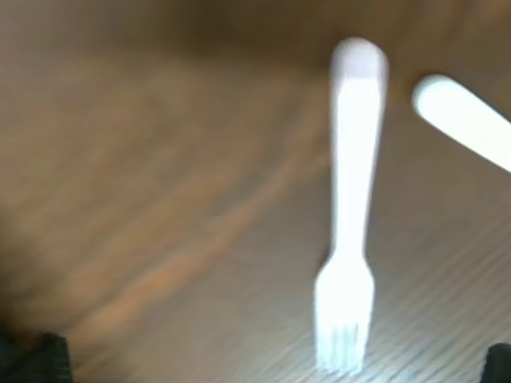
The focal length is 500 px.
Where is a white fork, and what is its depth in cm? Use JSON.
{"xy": [343, 284], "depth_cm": 25.3}
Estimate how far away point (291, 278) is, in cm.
25.7
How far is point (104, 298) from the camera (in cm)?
27.2
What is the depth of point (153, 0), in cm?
26.5
